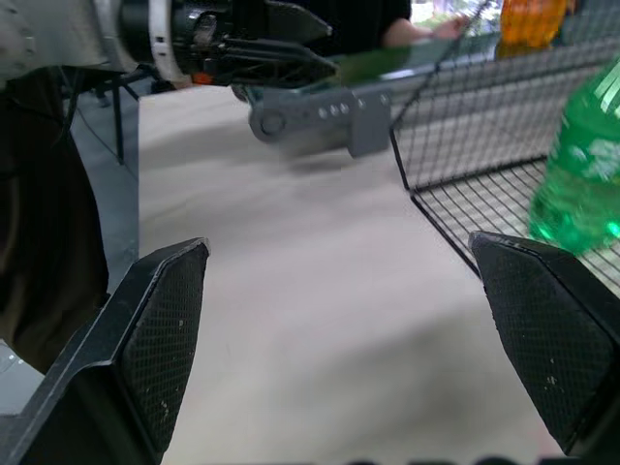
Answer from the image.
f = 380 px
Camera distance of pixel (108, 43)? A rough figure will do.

That's 0.24m.

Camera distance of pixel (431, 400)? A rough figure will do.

That's 0.20m.

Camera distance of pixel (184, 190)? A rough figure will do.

That's 0.36m.

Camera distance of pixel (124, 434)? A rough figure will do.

That's 0.06m.

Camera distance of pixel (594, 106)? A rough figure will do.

That's 0.22m.

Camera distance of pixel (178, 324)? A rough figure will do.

That's 0.08m.

